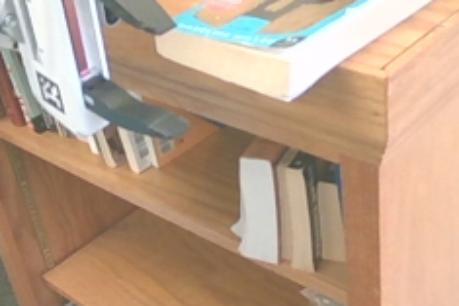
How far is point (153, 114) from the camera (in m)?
0.543
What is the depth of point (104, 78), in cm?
58.0
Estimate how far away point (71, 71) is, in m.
0.569
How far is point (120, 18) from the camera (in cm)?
48.6
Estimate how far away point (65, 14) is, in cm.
54.9
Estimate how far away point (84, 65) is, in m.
0.585
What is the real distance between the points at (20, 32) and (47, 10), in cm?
6.1
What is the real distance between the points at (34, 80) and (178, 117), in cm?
15.4
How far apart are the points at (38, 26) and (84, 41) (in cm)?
3.6
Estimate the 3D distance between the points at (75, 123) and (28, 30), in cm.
8.2
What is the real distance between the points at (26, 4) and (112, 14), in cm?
10.6
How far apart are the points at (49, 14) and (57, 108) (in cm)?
10.3
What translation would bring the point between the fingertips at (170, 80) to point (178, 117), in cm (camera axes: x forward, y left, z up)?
3.3, -0.5, -2.3
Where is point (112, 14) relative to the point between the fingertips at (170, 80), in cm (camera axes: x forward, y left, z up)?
-1.3, 3.8, 4.2
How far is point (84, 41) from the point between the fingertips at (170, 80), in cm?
10.3
